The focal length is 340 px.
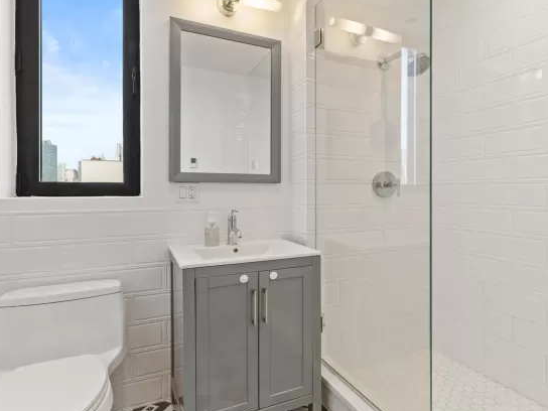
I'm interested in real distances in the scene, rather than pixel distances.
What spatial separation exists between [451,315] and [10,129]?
252 centimetres

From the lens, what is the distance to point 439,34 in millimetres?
2008

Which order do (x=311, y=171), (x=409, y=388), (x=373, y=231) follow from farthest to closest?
(x=311, y=171) → (x=373, y=231) → (x=409, y=388)

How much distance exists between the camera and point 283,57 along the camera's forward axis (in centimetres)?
193

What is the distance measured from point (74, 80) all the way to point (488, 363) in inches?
101

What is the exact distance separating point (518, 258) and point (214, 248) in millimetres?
1520

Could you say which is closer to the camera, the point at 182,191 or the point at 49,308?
the point at 49,308

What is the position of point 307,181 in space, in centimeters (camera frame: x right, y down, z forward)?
(19, -13, 183)

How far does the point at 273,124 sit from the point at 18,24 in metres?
1.26

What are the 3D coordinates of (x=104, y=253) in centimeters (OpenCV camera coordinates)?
(-79, 22, 161)

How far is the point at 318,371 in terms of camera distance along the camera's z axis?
1568mm

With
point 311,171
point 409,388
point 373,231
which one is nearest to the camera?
point 409,388

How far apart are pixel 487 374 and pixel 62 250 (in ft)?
7.26

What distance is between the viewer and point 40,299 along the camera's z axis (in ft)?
4.53

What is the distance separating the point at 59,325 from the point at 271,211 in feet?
3.59

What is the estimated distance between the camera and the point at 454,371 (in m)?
1.88

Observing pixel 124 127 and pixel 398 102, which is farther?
pixel 124 127

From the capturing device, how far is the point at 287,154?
6.39 feet

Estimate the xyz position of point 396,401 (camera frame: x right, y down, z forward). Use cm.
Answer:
(48, 77, 133)

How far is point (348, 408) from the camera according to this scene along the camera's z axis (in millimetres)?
1487

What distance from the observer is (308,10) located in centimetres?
181

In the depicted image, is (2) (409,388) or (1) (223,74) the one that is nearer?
(2) (409,388)

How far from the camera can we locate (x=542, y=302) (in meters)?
1.56
